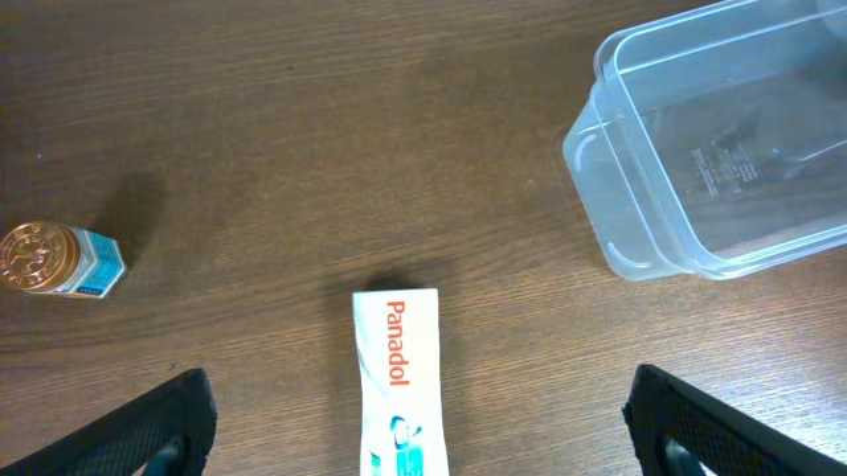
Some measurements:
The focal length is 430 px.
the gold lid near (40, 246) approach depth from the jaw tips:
0.134 metres.
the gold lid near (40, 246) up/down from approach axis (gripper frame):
0.033 metres down.
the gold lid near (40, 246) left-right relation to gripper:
Left.
